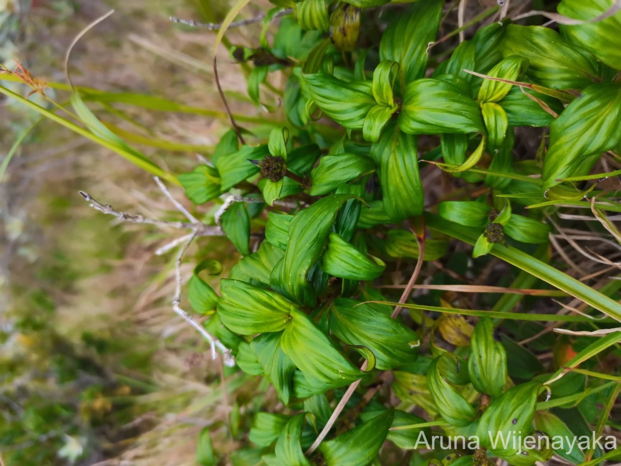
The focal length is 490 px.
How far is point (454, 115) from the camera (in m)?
0.163
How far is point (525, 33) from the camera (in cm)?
17.3
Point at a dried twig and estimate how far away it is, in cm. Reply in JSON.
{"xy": [159, 223], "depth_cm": 24.1}
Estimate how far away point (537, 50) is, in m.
0.171
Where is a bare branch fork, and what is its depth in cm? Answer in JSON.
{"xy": [186, 243], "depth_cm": 24.1}
